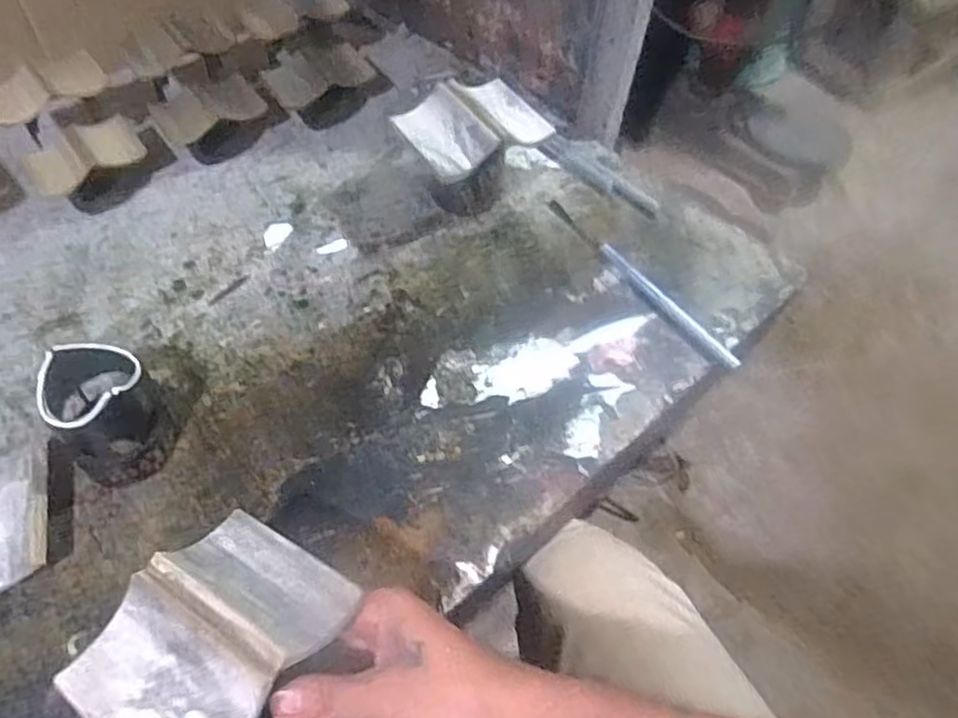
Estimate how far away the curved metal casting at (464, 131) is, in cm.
64.3
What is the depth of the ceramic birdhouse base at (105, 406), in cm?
50.5
